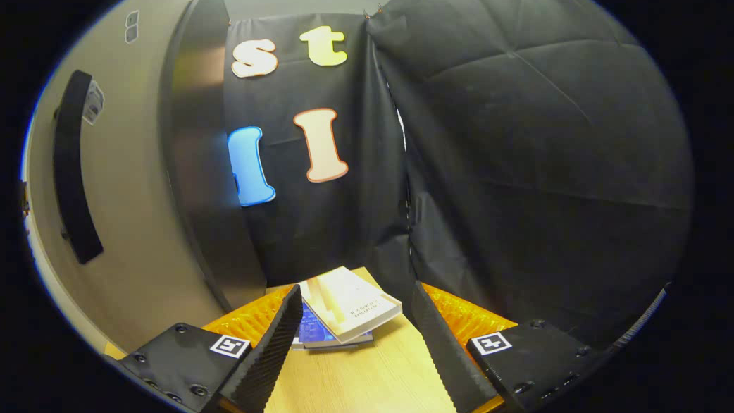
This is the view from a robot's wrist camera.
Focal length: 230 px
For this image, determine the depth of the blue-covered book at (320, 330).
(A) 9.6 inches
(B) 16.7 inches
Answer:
(B)
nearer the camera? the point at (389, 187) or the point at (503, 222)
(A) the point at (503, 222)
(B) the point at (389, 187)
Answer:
(A)
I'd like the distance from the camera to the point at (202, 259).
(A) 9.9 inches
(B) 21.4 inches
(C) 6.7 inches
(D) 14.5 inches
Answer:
(A)
